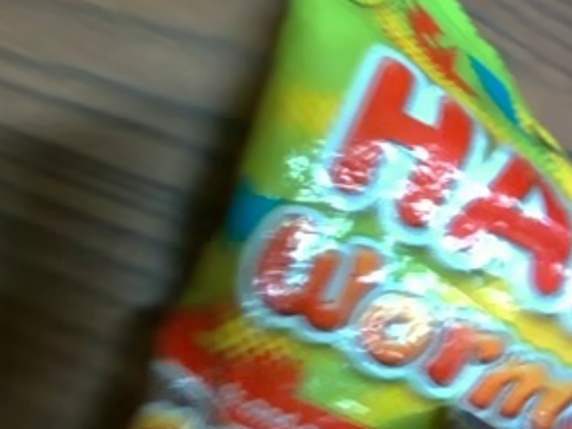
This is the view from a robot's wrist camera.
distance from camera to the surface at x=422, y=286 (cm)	9.2
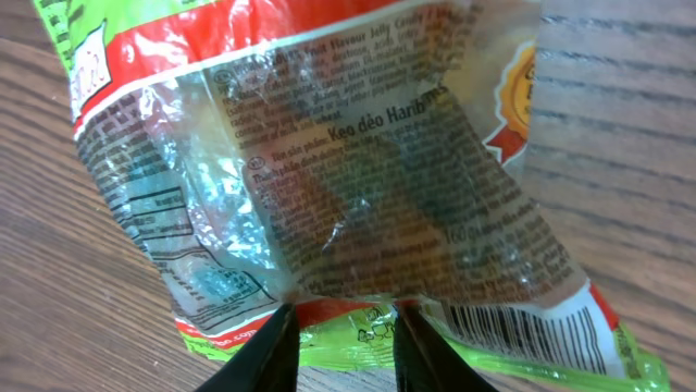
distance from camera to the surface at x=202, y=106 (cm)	7.1
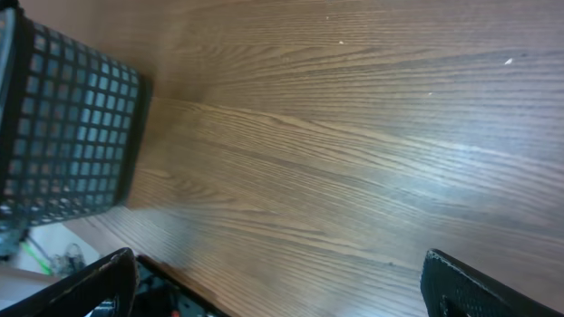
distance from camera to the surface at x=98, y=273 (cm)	7.5
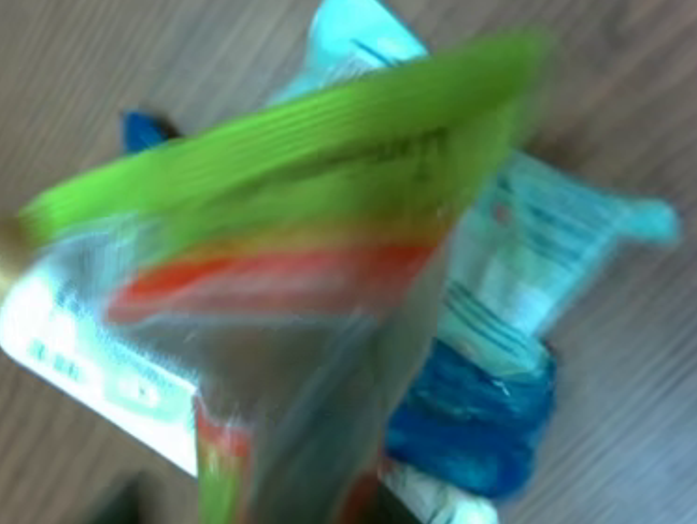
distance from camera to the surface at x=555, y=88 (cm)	21.6
